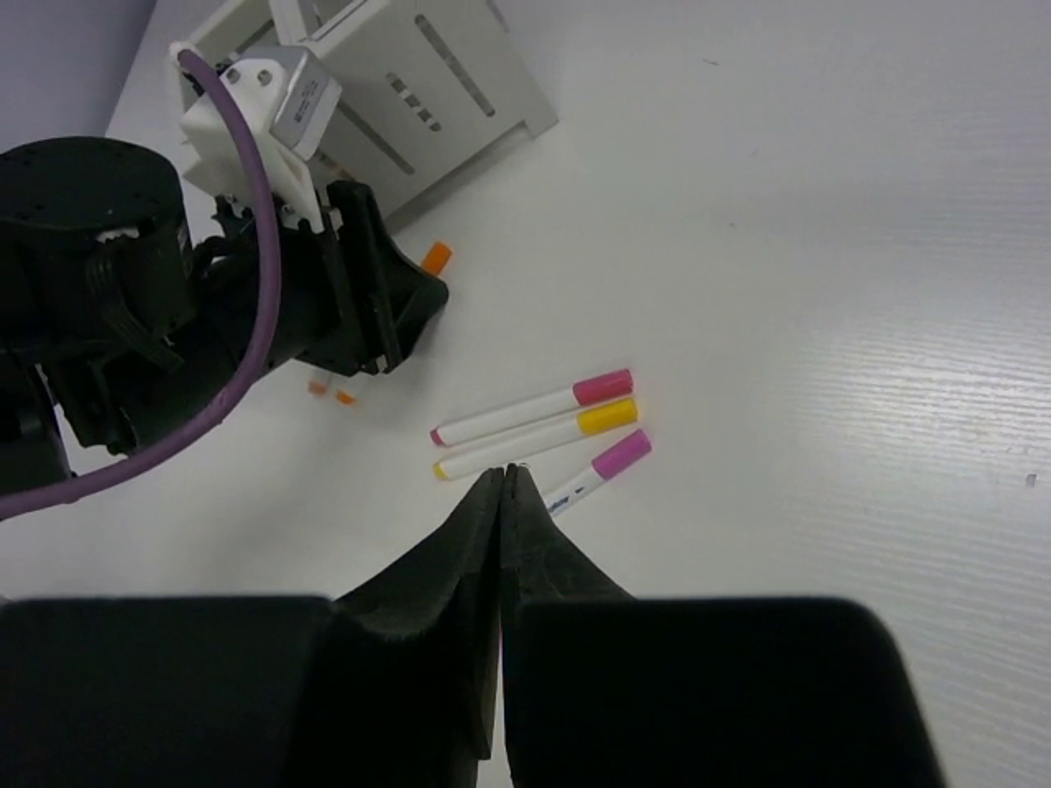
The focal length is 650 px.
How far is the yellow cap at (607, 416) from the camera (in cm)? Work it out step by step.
True size: about 3.0 cm
Opposite edges: (579, 426), (635, 408)
Size in the image = sqrt((635 - 579)^2 + (426 - 408)^2) = 59 px
Depth = focal length * true size / size in the image = 650 * 3.0 / 59 = 33.1 cm
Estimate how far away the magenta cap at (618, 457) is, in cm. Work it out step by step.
True size: about 3.0 cm
Opposite edges: (598, 472), (648, 437)
Size in the image = sqrt((648 - 598)^2 + (472 - 437)^2) = 61 px
Depth = focal length * true size / size in the image = 650 * 3.0 / 61 = 32.0 cm
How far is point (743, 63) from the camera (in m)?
0.362
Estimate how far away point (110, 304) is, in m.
0.214
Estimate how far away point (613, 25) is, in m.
0.412
